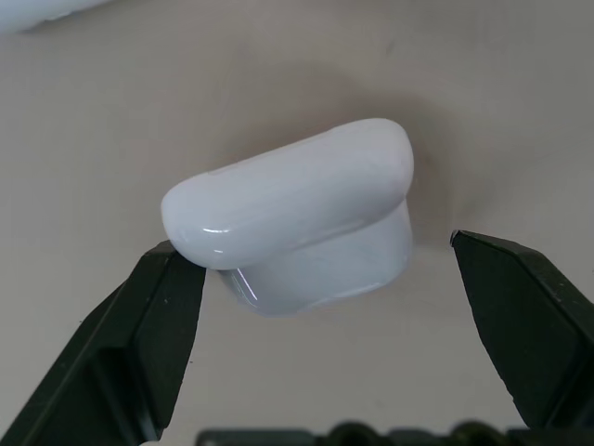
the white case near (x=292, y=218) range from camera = 7.3cm.
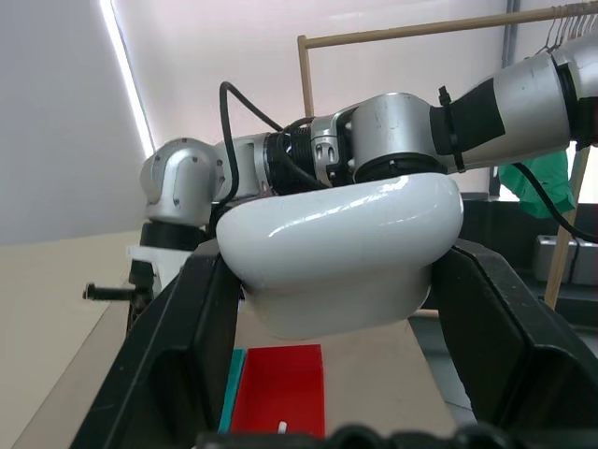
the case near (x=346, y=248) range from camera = 7.6cm.
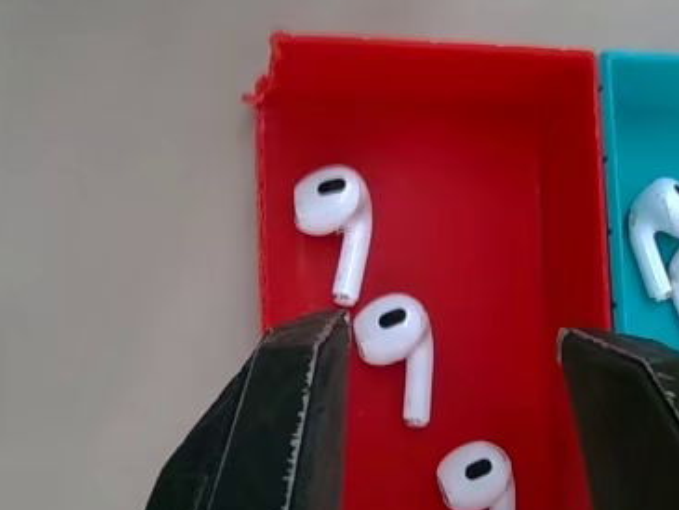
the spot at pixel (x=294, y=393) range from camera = 7.3cm.
